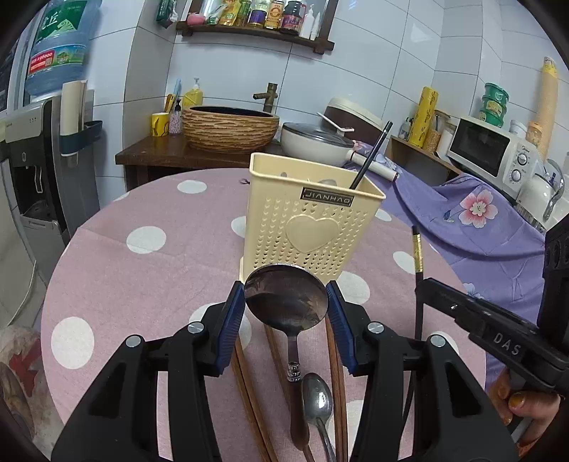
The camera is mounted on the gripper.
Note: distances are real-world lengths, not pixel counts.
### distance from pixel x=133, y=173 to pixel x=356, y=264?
862mm

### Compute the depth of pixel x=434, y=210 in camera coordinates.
671mm

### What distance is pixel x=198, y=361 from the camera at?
63mm

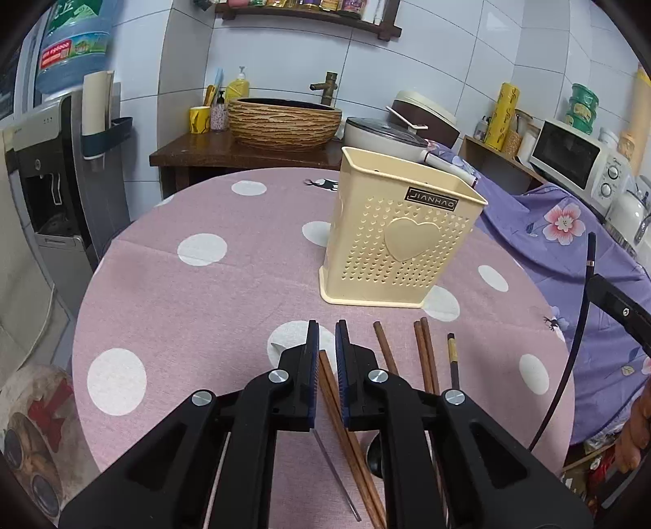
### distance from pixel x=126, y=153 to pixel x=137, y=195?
167mm

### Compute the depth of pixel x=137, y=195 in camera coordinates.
690mm

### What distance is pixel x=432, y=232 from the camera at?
219mm

